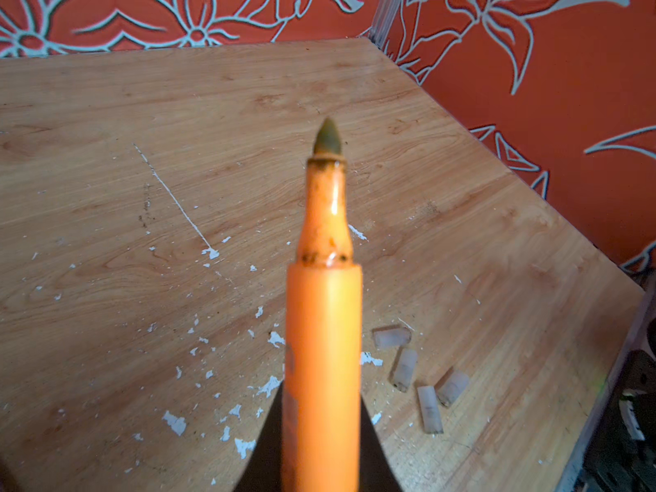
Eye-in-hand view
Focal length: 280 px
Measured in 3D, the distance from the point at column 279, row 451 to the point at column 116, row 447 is 21.2 cm.
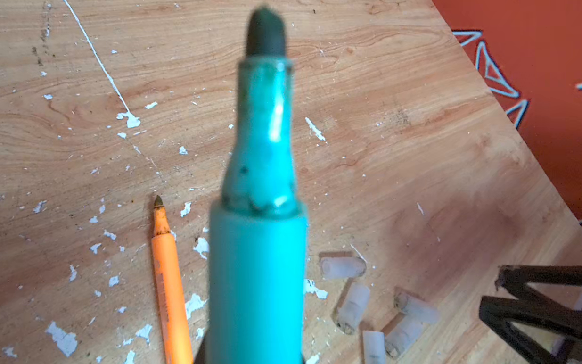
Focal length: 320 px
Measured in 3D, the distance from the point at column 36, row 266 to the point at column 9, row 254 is 1.6 cm.
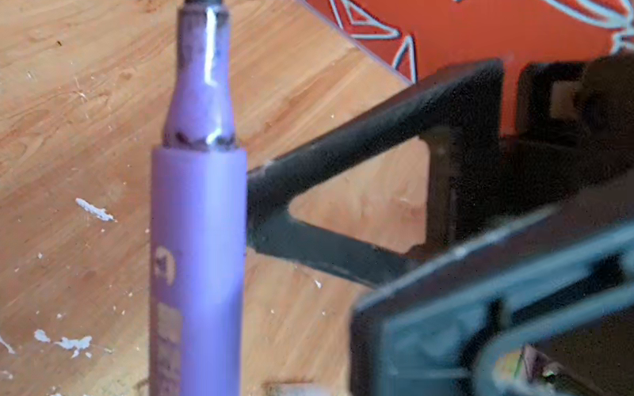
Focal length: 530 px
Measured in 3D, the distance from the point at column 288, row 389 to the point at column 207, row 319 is 27.4 cm.
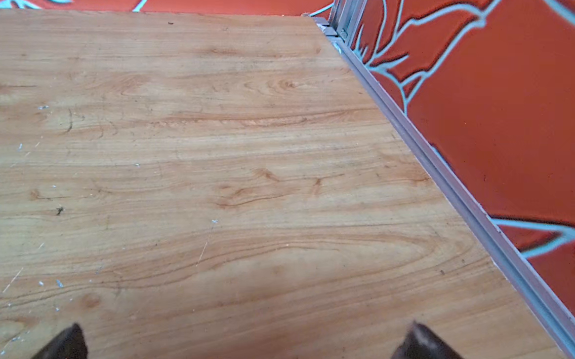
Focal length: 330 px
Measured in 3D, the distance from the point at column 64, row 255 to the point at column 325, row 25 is 45.5 cm.
